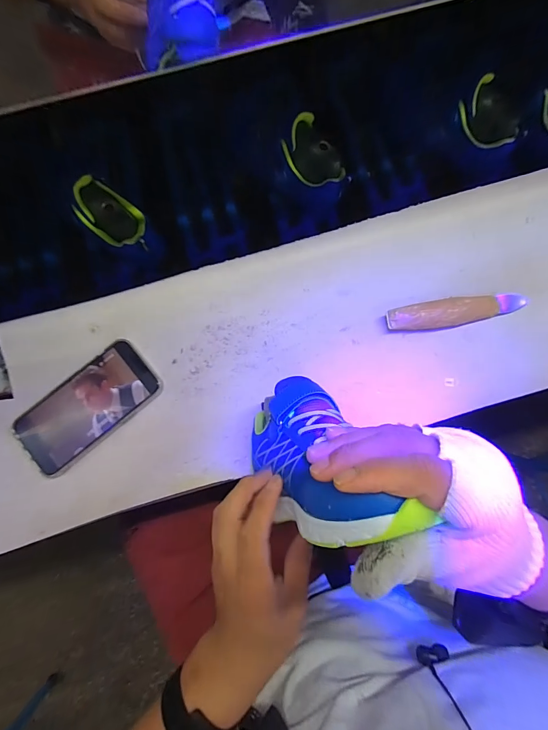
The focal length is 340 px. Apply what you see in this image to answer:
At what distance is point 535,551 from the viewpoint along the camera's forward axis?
20.9cm

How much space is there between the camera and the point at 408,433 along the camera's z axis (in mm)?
208

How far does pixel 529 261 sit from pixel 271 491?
0.427 metres

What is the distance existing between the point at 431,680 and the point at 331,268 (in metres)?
0.398

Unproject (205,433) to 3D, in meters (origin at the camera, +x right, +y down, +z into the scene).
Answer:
(-0.079, 0.080, 0.393)

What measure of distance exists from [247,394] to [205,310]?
0.380ft

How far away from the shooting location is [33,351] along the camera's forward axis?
0.400 meters

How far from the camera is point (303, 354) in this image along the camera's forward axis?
40.3cm

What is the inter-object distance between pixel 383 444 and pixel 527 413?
112.0cm

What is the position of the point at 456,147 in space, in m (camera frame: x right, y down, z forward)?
(0.251, -0.299, 0.467)

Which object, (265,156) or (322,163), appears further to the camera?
(265,156)

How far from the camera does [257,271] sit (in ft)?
1.378

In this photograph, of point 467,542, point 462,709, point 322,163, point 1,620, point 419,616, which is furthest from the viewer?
point 1,620

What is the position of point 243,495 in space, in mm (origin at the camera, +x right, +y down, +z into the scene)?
(-25, 108, 281)

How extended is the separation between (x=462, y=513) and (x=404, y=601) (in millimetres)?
251

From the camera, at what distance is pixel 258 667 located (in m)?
0.260

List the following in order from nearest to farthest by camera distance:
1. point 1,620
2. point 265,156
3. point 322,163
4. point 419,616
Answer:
point 419,616 → point 322,163 → point 265,156 → point 1,620

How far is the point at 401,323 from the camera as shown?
1.280 feet

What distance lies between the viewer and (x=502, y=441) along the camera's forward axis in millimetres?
1040

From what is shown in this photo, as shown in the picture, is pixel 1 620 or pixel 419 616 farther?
pixel 1 620

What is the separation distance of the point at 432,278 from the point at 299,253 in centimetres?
17.0

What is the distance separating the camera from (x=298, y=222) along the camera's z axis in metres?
0.500

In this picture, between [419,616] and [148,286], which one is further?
[148,286]
